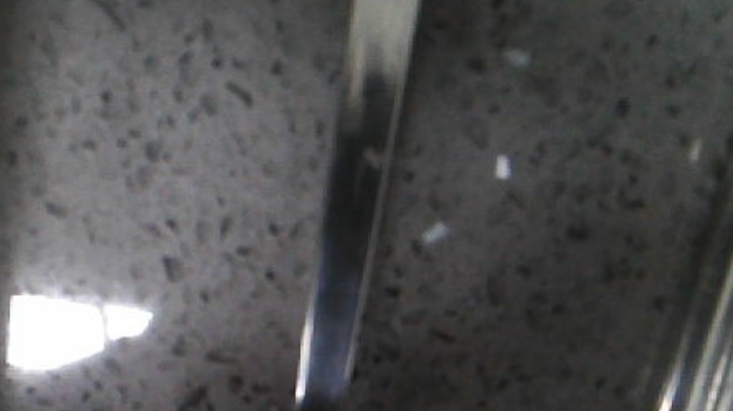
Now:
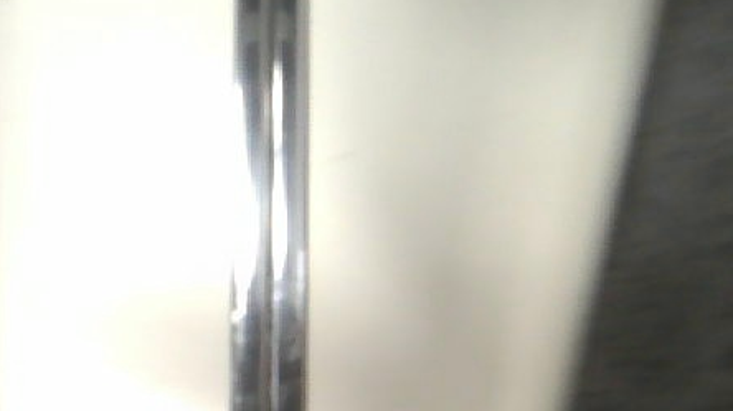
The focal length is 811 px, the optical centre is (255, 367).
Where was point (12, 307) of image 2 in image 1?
out of view
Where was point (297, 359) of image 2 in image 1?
moved
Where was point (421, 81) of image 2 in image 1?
out of view
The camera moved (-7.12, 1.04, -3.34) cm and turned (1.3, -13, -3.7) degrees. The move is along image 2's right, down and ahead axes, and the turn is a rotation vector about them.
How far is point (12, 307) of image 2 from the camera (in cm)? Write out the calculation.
Same point in image 1: out of view, so can't triangulate
Depth ≈ 17.6 cm
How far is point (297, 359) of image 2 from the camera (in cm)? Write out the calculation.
Same point in image 1: it moved, so can't triangulate
Depth ≈ 10.5 cm
